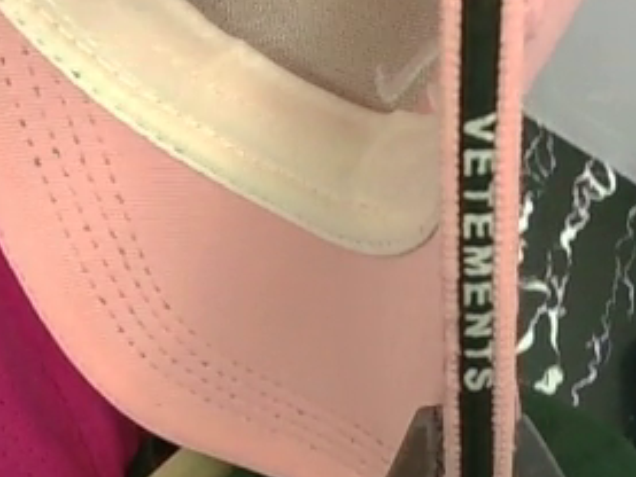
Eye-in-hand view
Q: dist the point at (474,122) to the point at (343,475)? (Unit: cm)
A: about 12.3cm
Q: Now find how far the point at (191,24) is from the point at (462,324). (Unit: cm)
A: about 12.0cm
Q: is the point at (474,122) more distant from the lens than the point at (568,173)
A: no
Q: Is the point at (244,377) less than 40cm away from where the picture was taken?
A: yes
